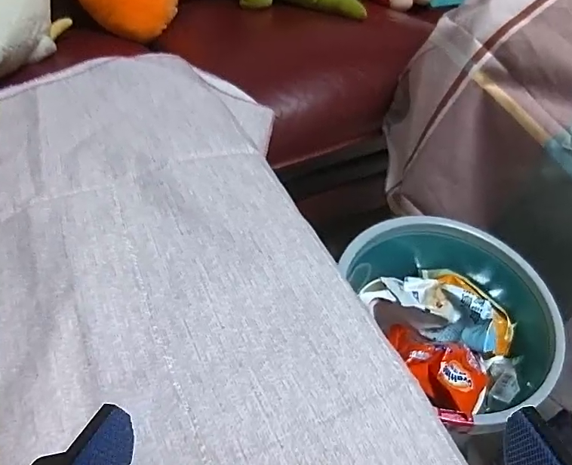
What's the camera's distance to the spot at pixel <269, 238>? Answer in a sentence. From where the picture was taken, the spot at pixel <269, 238> is about 34.5 centimeters away.
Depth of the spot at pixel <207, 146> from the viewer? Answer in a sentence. Along the camera's viewing axis, the spot at pixel <207, 146> is 42.4 centimeters out.
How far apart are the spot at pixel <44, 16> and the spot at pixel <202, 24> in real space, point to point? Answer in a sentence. The distance of the spot at pixel <44, 16> from the spot at pixel <202, 24> is about 32.1 centimeters.
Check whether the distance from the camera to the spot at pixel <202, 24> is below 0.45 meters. No.
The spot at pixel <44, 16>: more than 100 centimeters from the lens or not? No.
